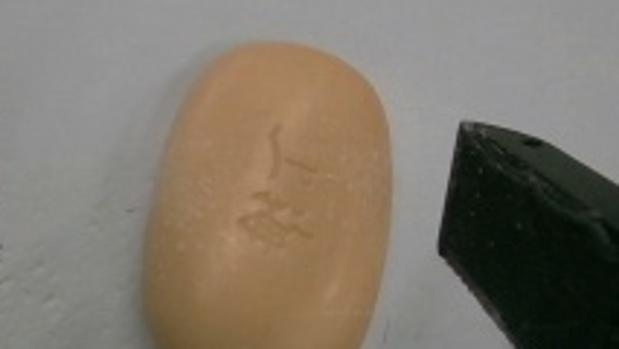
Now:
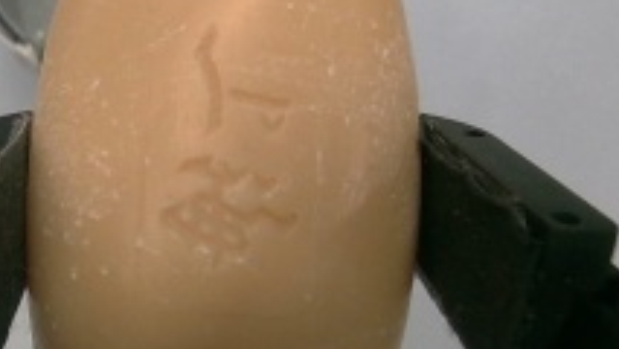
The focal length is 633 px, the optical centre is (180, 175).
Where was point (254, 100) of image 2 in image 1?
moved
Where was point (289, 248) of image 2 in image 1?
moved
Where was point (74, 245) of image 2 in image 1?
moved
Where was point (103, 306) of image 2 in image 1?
moved
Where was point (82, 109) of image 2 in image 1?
moved
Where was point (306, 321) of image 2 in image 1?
moved
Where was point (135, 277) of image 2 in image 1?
moved
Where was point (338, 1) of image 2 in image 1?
moved
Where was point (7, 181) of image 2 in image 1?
on the gripper
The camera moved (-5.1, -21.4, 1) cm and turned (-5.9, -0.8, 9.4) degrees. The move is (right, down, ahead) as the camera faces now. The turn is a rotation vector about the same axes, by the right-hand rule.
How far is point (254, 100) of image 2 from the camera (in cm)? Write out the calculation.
Same point in image 1: it moved, so can't triangulate
Depth: about 8.1 cm
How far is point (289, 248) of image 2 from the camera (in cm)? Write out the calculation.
Same point in image 1: it moved, so can't triangulate
Depth: about 8.0 cm
